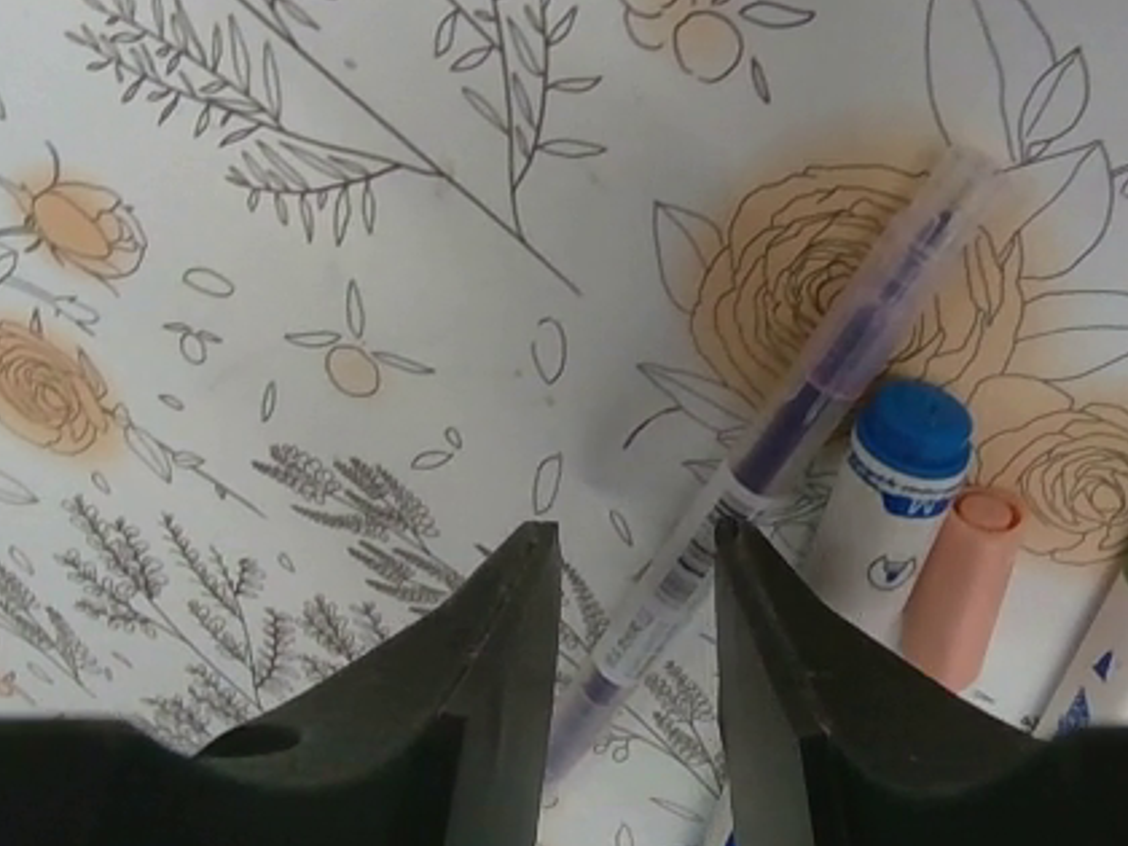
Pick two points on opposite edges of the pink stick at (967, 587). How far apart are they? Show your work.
Real span ≈ 1.2 cm
Edges: (922, 572), (1003, 599)
Span in pixels = sqrt((1003 - 922)^2 + (599 - 572)^2) = 85 px
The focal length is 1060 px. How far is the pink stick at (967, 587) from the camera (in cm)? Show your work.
Depth = focal length * real span / span in pixels = 1060 * 1.2 / 85 = 15.0 cm
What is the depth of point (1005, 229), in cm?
12.7
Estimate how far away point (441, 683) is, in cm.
8.7
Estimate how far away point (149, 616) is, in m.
0.213
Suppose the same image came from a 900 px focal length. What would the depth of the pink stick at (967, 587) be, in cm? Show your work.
Depth = focal length * real span / span in pixels = 900 * 1.2 / 85 = 12.7 cm
